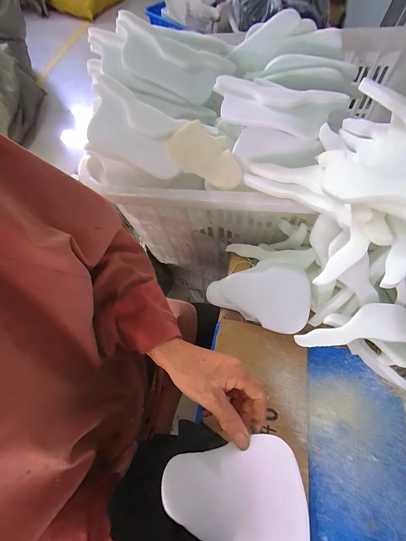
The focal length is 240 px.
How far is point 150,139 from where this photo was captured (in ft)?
1.49

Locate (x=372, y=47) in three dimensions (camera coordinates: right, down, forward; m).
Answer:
(0.444, -0.583, 0.640)

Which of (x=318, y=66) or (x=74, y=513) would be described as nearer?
(x=74, y=513)

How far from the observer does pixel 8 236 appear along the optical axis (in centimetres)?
18.2

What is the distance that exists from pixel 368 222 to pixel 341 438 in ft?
1.07

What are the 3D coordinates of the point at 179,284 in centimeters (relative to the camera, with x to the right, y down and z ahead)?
(-11.1, 6.5, 115.9)

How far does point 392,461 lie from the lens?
14.51 inches

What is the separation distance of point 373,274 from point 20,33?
275.1 cm

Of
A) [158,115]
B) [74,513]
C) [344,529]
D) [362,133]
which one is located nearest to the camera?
[74,513]

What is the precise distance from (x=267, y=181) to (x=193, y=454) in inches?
15.80

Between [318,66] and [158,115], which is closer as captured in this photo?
[158,115]

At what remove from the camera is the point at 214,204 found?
1.406ft

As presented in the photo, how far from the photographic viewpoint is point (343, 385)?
1.351 ft

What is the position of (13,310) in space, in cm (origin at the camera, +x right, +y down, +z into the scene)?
(-16.6, 3.5, 21.4)

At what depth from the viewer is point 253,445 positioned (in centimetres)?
25.9

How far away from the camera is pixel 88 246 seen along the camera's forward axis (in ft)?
0.93

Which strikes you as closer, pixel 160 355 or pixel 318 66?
pixel 160 355

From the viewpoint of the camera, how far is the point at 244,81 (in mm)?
477

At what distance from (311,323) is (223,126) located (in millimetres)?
390

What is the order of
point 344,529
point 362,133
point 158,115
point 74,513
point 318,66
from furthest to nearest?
point 318,66 > point 158,115 > point 362,133 > point 344,529 > point 74,513

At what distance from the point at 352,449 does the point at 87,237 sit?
0.48 meters

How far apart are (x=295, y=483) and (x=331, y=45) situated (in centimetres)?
83.5

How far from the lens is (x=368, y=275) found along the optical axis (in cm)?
38.4
